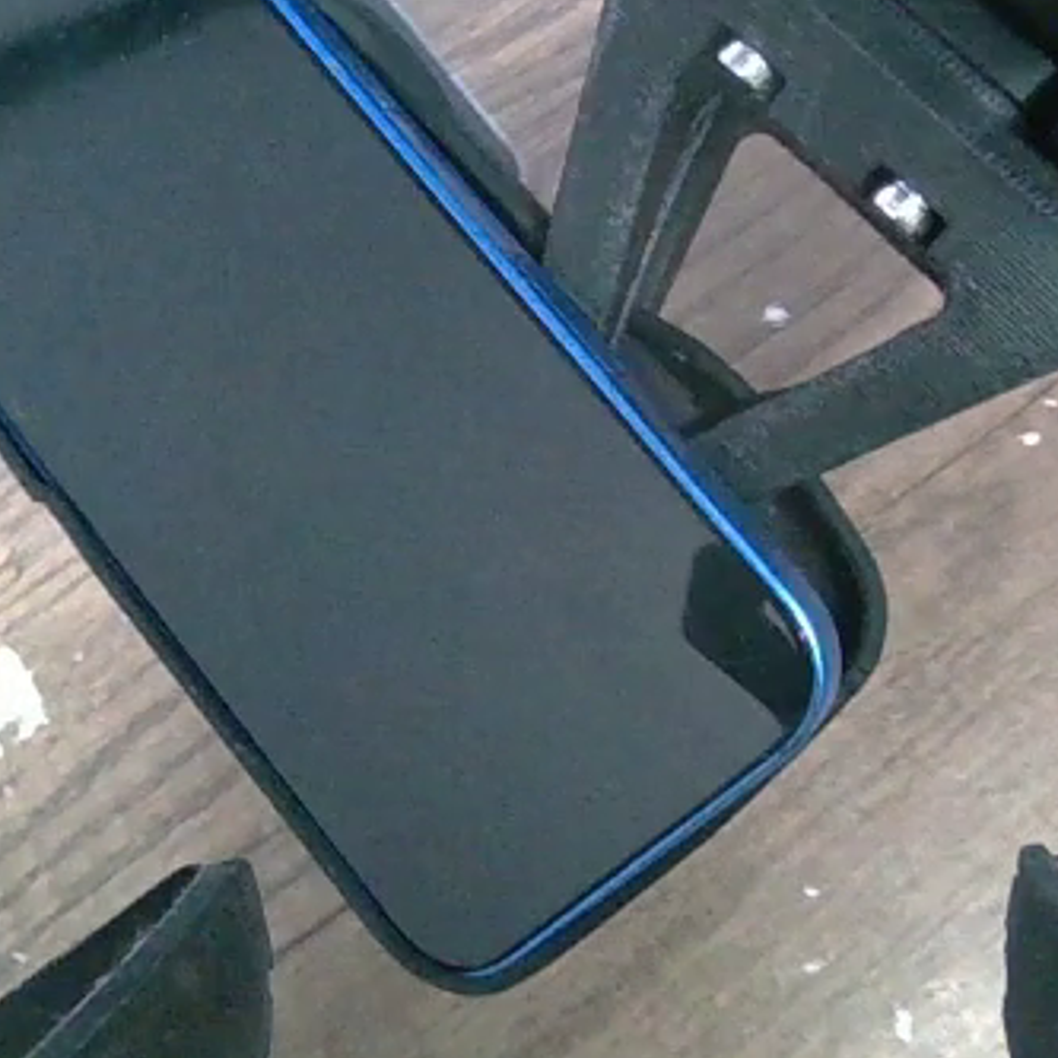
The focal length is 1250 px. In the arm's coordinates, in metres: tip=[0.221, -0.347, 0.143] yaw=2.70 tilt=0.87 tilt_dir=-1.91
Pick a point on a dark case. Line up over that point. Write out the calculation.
Dark case: at (849, 630)
Where the gripper would land: (729, 995)
Error right in the image ≈ 0.020 m
Error up in the image ≈ 0.037 m
Image right, in the arm's axes = (cos(yaw), sin(yaw)) = (cos(2.70), sin(2.70)) = (-0.904, 0.427)
Image up, in the arm's axes = (-sin(yaw), cos(yaw)) = (-0.427, -0.904)
Move = error right × image right + error up × image up = 0.020 × (-0.904, 0.427) + 0.037 × (-0.427, -0.904) = (-0.034, -0.025) m
Goal = tip + move = (0.221, -0.347) + (-0.034, -0.025) = (0.187, -0.372) m
Length of the move = √((-0.034)² + (-0.025)²) = 0.042 m
Lined up before moving (within 0.02 m)? 0.042 ≥ 0.02, so no
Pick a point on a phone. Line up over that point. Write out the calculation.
Phone: at (300, 503)
Where the gripper would land: (729, 995)
Error right in the image ≈ -0.045 m
Error up in the image ≈ 0.054 m
Image right, in the arm's axes = (cos(yaw), sin(yaw)) = (cos(2.70), sin(2.70)) = (-0.904, 0.427)
Image up, in the arm's axes = (-sin(yaw), cos(yaw)) = (-0.427, -0.904)
Move = error right × image right + error up × image up = -0.045 × (-0.904, 0.427) + 0.054 × (-0.427, -0.904) = (0.018, -0.068) m
Goal = tip + move = (0.221, -0.347) + (0.018, -0.068) = (0.239, -0.415) m
Length of the move = √(0.018² + (-0.068)²) = 0.070 m
Lined up before moving (within 0.02 m)? 0.070 ≥ 0.02, so no
